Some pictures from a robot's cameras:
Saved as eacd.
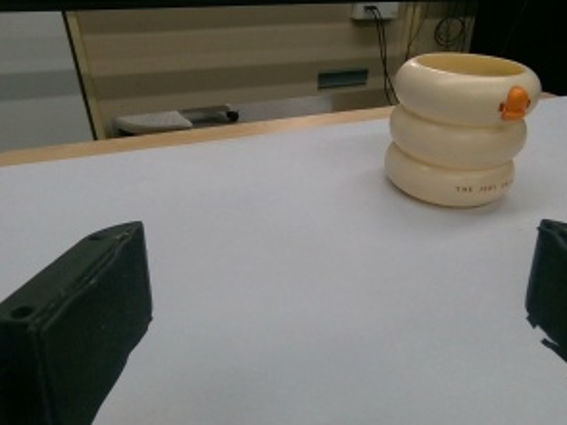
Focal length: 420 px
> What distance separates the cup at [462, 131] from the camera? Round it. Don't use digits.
twenty-nine centimetres
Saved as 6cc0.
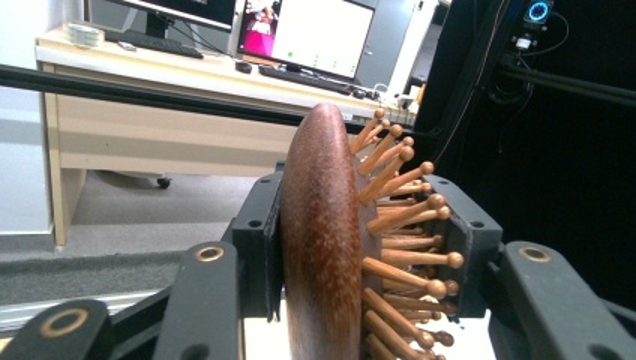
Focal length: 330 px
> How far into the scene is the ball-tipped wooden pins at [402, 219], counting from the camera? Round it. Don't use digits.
nine centimetres
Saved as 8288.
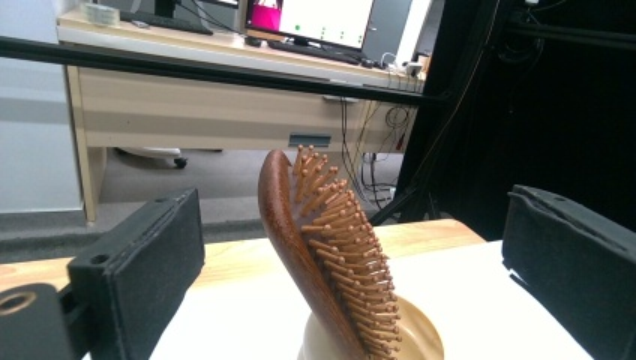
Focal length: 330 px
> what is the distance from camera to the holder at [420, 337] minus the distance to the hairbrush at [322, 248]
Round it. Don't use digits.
nine centimetres
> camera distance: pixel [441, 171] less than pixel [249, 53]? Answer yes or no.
no
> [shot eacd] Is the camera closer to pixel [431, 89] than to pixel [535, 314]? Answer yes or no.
no
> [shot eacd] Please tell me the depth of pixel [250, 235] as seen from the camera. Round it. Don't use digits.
twenty-nine centimetres
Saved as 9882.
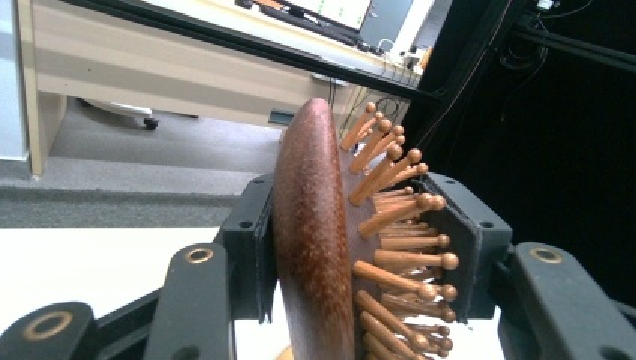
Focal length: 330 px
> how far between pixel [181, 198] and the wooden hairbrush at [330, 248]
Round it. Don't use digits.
one hundred thirty-six centimetres
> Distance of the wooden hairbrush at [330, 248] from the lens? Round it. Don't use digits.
seven centimetres
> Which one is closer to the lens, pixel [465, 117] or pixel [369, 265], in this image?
pixel [369, 265]
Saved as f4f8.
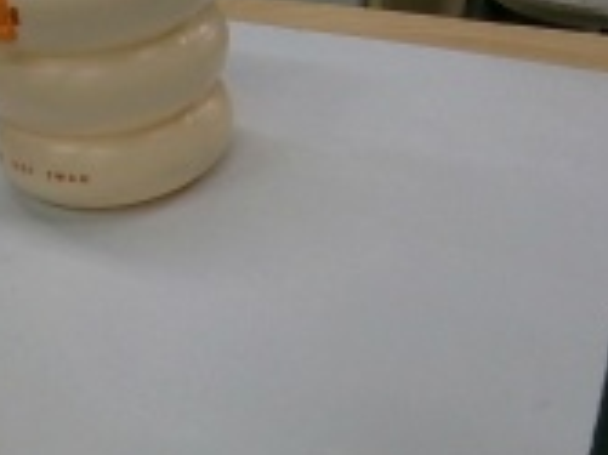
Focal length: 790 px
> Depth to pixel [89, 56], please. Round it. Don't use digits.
twenty-eight centimetres
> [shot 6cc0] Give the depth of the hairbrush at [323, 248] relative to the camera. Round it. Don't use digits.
seven centimetres
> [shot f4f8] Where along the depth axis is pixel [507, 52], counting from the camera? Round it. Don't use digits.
forty-six centimetres
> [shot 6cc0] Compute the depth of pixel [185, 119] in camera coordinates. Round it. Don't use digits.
one hundred twenty centimetres
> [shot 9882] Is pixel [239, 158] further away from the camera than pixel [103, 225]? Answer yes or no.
yes
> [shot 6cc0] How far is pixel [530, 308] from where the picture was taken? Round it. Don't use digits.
six centimetres
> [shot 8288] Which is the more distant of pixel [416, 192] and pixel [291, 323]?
pixel [416, 192]
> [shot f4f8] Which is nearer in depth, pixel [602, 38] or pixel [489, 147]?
pixel [489, 147]
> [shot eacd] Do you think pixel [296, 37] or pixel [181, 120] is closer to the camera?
pixel [296, 37]
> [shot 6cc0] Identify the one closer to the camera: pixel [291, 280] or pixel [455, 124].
pixel [291, 280]
